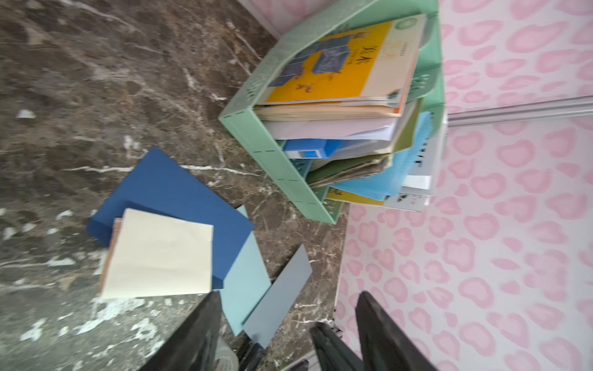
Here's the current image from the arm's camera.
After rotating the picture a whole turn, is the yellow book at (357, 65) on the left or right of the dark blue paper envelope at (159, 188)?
right
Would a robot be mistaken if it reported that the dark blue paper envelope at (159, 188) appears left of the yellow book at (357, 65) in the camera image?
no
